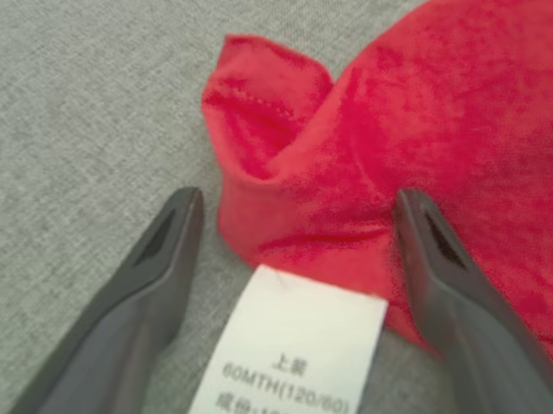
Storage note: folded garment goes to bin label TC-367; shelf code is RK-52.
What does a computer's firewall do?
Blocks unwanted network traffic

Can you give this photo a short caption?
Red fabric on a grey surface

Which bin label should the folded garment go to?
The folded garment should go to bin label TC-367.

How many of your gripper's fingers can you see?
I can see two of my gripper's fingers.

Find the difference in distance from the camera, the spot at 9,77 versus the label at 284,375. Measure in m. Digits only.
0.056

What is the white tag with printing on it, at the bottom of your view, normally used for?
It normally gives information about a garment, such as its size and what it's made of.

